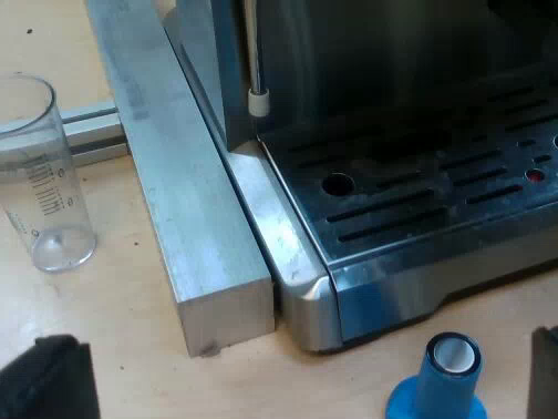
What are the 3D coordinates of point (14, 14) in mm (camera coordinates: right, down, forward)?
(-243, -179, 638)

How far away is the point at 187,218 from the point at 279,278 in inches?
2.72

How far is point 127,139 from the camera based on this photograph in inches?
17.13

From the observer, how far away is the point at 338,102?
421 millimetres

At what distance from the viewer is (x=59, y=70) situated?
575 mm

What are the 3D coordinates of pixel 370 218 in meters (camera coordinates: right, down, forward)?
(0.051, 0.005, 0.369)

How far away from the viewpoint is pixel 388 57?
409mm

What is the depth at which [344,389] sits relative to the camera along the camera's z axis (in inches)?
14.12

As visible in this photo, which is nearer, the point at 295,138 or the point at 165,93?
the point at 295,138

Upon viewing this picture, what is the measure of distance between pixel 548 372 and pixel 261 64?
11.71 inches

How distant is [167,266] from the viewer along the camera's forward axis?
361 millimetres

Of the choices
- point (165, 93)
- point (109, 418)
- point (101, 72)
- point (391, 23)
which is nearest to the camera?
point (109, 418)

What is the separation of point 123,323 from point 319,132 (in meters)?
0.165

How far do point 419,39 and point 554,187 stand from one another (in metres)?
0.119

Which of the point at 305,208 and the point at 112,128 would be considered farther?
the point at 112,128

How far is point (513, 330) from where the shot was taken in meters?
0.380

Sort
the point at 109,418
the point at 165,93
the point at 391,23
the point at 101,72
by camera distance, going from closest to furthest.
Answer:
the point at 109,418 < the point at 391,23 < the point at 165,93 < the point at 101,72

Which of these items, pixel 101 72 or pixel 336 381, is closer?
pixel 336 381

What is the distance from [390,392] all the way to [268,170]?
147 millimetres

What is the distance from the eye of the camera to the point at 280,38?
1.233ft

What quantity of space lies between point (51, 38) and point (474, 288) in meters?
0.428

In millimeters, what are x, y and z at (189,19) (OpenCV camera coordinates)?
(-58, -124, 448)

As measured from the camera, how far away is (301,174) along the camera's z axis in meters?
0.395
